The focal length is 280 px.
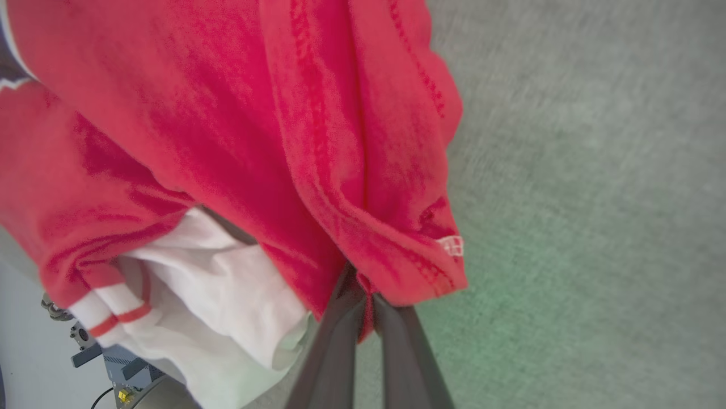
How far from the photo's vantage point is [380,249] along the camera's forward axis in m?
0.077

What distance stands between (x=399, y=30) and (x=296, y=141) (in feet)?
0.129

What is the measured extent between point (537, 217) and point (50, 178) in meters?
0.160

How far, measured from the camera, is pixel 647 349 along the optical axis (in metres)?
0.091

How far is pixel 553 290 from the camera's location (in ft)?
0.303

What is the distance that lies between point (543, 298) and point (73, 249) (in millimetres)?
154

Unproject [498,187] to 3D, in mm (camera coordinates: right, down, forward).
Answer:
(42, -5, 87)

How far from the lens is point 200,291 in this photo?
0.095m

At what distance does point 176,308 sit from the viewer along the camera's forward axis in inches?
4.06

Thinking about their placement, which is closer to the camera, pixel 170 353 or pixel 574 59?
pixel 574 59

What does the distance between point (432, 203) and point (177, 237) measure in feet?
0.290

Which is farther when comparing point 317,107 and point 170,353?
point 170,353

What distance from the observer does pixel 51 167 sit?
0.298 feet

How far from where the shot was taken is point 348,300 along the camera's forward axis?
7.4 cm

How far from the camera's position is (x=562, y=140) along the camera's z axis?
81 mm

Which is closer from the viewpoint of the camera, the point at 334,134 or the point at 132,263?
the point at 334,134

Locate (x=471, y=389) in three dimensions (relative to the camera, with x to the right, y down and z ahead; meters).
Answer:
(0.043, 0.073, 0.109)

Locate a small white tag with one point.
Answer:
[451,245]
